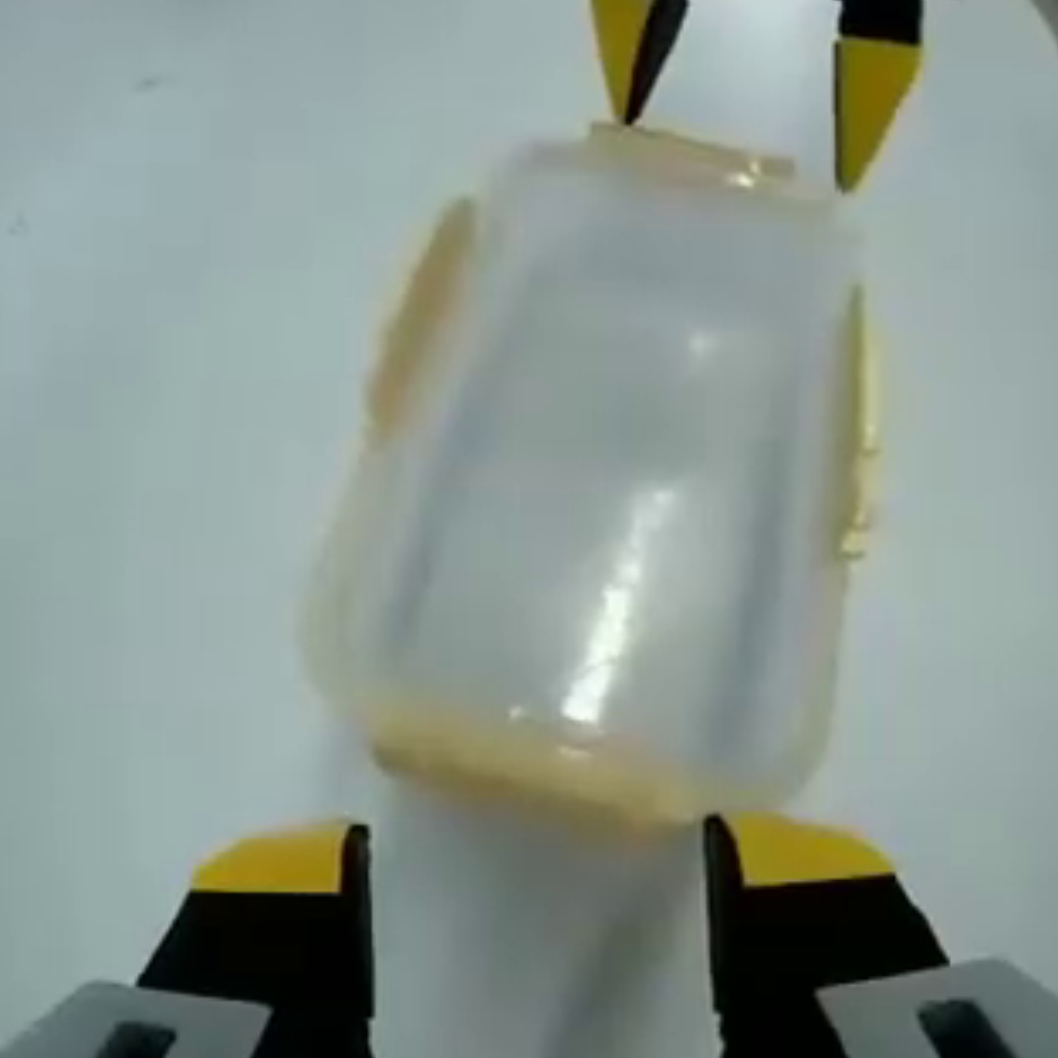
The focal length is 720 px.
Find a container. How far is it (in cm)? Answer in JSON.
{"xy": [579, 589], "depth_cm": 21.1}
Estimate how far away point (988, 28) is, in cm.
39.2
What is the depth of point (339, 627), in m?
0.21
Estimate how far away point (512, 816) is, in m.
0.19
